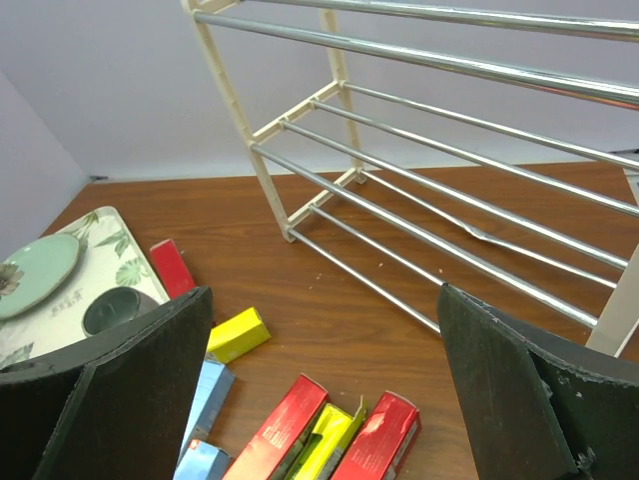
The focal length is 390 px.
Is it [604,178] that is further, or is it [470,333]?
[604,178]

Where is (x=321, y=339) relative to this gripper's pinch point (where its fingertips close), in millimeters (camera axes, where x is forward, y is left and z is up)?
(370, 6, -105)

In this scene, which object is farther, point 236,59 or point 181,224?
point 181,224

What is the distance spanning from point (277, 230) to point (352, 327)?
9.47 inches

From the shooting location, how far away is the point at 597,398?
0.204 ft

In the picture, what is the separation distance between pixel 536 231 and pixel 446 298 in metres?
0.344

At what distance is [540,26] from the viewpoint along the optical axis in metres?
0.220

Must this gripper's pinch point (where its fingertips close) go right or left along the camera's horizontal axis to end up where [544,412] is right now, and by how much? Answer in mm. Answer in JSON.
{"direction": "right", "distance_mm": 45}

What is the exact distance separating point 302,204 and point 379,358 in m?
0.331

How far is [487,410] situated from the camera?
4.12 inches

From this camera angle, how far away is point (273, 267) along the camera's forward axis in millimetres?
624

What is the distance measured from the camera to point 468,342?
119 mm

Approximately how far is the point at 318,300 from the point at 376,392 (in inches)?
6.21

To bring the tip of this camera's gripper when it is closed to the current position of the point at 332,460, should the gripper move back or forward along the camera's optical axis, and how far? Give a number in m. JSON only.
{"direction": "forward", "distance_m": 0.245}

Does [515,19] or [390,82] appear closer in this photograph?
[515,19]

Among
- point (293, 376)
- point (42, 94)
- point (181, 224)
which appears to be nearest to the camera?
point (293, 376)

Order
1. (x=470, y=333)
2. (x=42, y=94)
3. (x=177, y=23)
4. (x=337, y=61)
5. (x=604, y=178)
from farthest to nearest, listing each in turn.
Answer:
(x=42, y=94)
(x=177, y=23)
(x=604, y=178)
(x=337, y=61)
(x=470, y=333)

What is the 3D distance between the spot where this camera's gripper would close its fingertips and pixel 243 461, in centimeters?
32.3

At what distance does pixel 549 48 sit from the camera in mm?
538

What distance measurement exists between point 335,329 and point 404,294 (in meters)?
0.105

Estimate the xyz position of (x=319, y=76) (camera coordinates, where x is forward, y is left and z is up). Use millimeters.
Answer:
(649, 14, 281)

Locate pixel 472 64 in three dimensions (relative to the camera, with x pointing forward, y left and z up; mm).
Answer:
(215, -80, 100)

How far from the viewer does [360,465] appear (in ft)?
1.197

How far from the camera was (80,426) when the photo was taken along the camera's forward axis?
0.070 meters

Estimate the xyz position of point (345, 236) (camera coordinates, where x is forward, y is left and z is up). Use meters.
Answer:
(0.633, -0.030, 0.016)

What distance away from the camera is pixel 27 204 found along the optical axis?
85.1 cm

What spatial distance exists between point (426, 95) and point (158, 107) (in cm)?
51.6
